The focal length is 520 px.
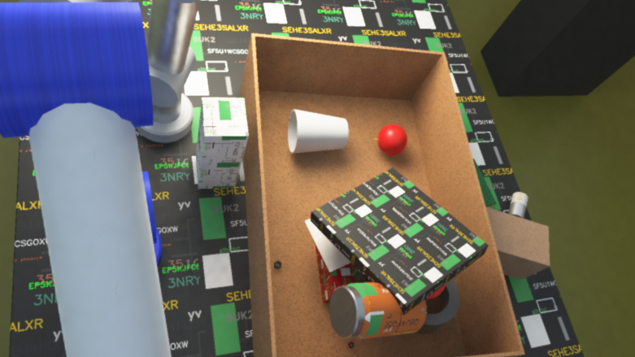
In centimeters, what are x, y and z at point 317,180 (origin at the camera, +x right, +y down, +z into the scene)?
(0.0, 0.5, 104.8)

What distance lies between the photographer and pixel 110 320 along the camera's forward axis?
0.412 metres

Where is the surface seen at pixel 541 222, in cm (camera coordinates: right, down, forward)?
(98.1, 19.2, 224.0)

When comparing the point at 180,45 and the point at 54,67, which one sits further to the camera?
the point at 180,45

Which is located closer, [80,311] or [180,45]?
[80,311]

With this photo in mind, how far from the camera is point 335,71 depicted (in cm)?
108.0

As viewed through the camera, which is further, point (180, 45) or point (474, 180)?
point (474, 180)

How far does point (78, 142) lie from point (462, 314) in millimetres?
787

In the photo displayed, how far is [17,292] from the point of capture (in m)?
0.827

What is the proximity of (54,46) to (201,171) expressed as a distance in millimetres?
540

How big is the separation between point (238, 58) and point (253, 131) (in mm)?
290

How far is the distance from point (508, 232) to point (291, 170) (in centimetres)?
44.3

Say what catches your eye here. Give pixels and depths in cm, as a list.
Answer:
- box (398, 237): 83.4 cm
- jar (371, 312): 73.0 cm
- cup (315, 132): 100.6 cm
- battery (518, 204): 111.5 cm

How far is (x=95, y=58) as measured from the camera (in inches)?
15.51

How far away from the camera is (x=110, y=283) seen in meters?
0.411

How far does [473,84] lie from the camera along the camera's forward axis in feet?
4.227

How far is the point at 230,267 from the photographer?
3.046 ft

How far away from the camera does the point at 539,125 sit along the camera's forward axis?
8.203 feet
